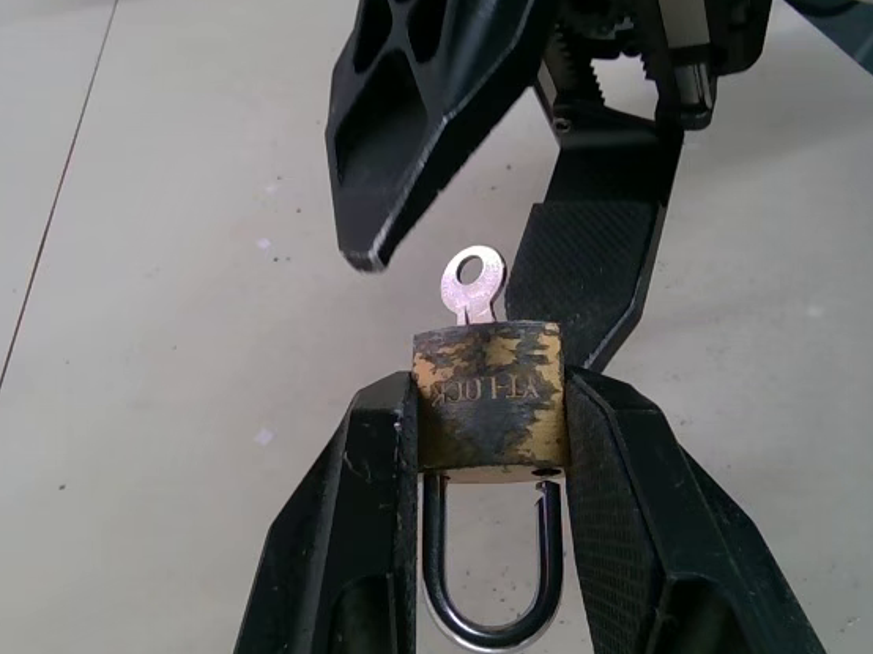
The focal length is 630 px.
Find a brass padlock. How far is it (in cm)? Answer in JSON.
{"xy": [489, 402], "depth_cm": 9.1}
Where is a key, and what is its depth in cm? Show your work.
Position in the image: (471, 286)
Edge pixels: (442, 285), (501, 285)
Span in the image = 501 − 442 = 59 px
True span ≈ 1.0 cm
Distance = focal length × true span ÷ span in the image = 630 × 1.0 ÷ 59 = 10.7 cm
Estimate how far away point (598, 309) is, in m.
0.114
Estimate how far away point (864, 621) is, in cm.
14.9
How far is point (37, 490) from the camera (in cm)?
20.0
